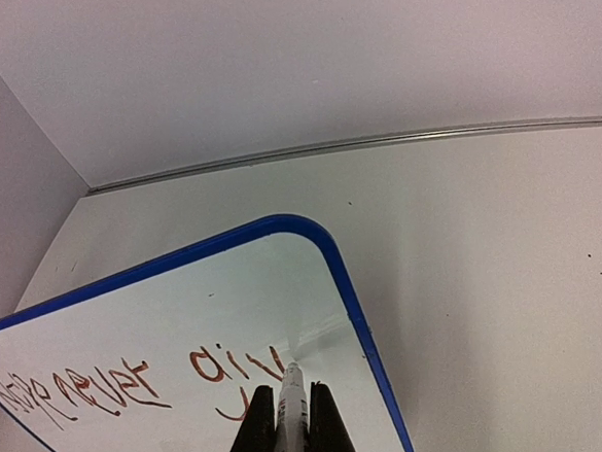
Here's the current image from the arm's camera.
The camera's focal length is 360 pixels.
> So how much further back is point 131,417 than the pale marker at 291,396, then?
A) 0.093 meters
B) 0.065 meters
A) 0.093 meters
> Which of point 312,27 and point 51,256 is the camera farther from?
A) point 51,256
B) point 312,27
A) point 51,256
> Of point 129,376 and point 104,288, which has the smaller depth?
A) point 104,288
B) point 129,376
A) point 104,288
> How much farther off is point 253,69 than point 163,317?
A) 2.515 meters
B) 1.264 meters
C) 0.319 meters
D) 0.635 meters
C) 0.319 meters
